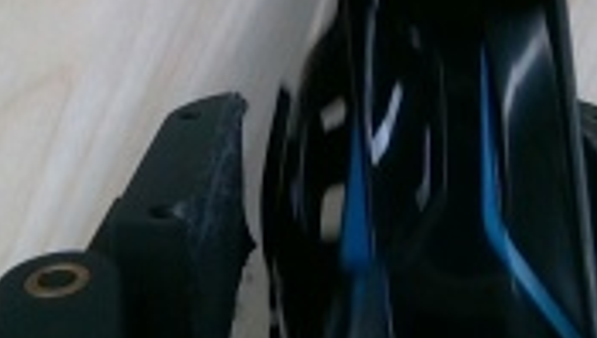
distance the toy car @ (438, 138) to point (202, 35):
3.5 in
depth of point (414, 247):
2.6 in
the toy car @ (438, 138) z-depth:
2.7 in
point (202, 35) camera range:
5.9 in
farther object (point (568, 332) | point (179, 73)):
point (179, 73)
